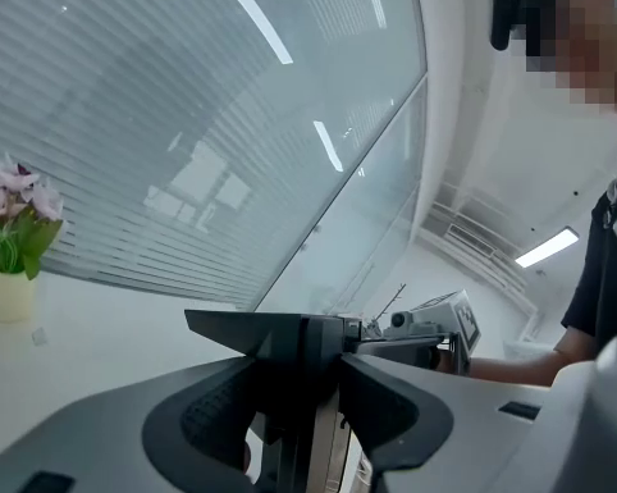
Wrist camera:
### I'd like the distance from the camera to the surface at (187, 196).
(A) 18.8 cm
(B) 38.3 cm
B

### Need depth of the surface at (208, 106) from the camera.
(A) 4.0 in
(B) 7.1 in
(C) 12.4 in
C

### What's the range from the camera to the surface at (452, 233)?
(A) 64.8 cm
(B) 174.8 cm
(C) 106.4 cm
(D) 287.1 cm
D

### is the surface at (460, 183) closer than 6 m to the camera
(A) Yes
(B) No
A

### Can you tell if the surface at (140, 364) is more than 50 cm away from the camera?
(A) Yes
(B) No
B

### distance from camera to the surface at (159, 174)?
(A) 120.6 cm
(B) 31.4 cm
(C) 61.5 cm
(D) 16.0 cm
B

